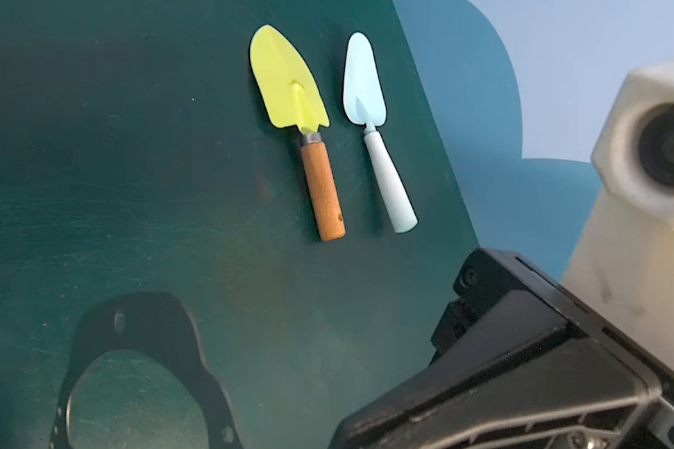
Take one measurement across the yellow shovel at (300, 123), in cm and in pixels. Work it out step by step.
Real size ≈ 18.8 cm
Edges: (263, 25), (343, 235)
Size in pixels = √((343 − 263)² + (235 − 25)²) = 225 px
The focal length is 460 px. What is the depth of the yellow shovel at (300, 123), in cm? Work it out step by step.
Distance from the camera = focal length × real size ÷ size in pixels = 460 × 18.8 ÷ 225 = 38.4 cm
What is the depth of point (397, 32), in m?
0.60
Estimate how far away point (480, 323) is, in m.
0.15
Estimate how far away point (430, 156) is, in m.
0.60
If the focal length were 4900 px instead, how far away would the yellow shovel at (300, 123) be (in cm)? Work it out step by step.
Distance from the camera = focal length × real size ÷ size in pixels = 4900 × 18.8 ÷ 225 = 409.4 cm
